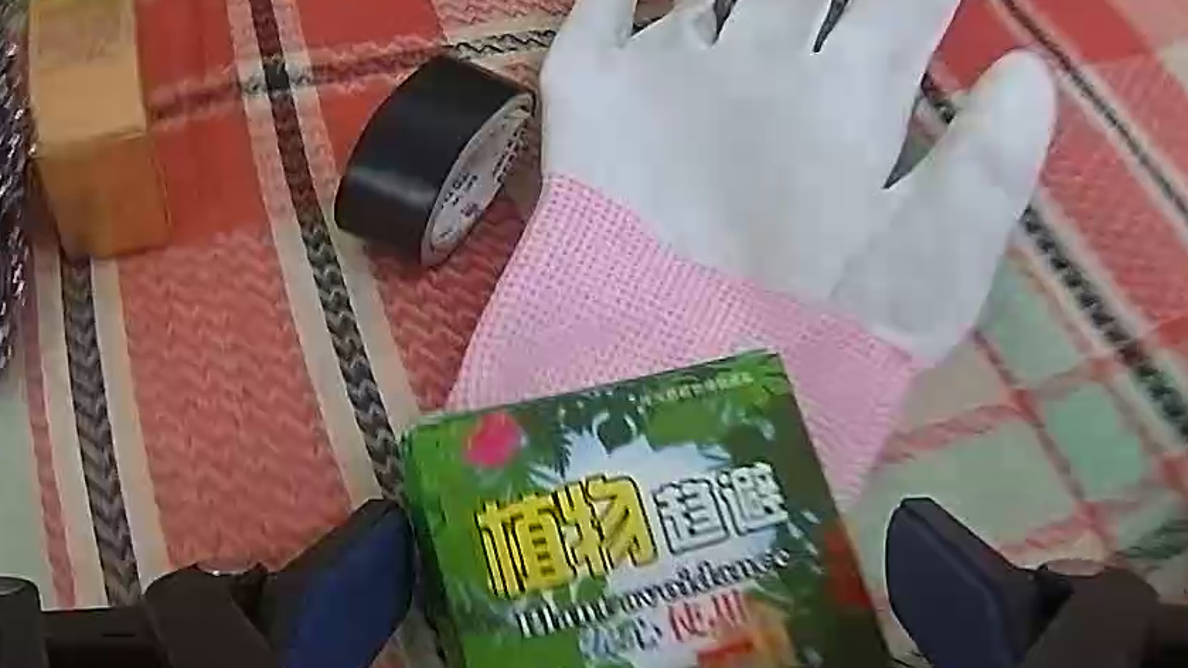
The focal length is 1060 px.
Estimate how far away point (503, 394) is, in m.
0.18
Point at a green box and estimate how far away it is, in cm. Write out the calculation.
Pixel: (650, 610)
Endpoints: (439, 641), (838, 514)
Span in pixels = sqrt((838 - 439)^2 + (641 - 514)^2) = 419 px
True span: about 6.0 cm
Distance = focal length * true span / span in pixels = 1060 * 6.0 / 419 = 15.2 cm
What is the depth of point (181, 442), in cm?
17.3
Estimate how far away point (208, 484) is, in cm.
16.9
